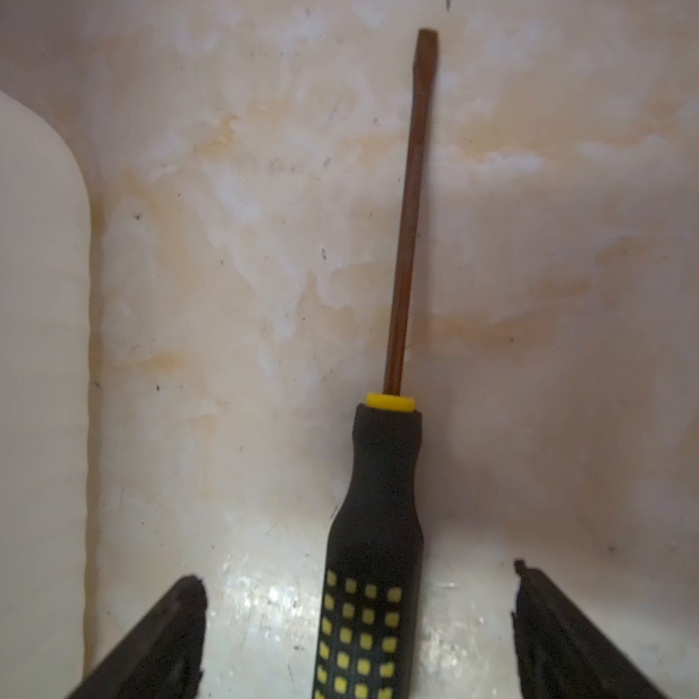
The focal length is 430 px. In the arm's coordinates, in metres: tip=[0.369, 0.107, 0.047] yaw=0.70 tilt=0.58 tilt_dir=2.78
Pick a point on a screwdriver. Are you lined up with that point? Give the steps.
Screwdriver: pixel (374, 545)
Spot straight below the gripper: (363, 596)
Offset right in the image ≈ 0.002 m
Offset up in the image ≈ 0.012 m
Image right, in the arm's axes = (cos(yaw), sin(yaw)) = (cos(0.70), sin(0.70)) = (0.765, 0.644)
Image up, in the arm's axes = (-sin(yaw), cos(yaw)) = (-0.644, 0.765)
Move = offset right × image right + offset up × image up = 0.002 × (0.765, 0.644) + 0.012 × (-0.644, 0.765) = (-0.006, 0.010) m
New position = tip + move = (0.369, 0.107) + (-0.006, 0.010) = (0.363, 0.117) m
Length of the move = √((-0.006)² + 0.010²) = 0.012 m
Lined up (within 0.02 m)? 0.012 < 0.02, so yes
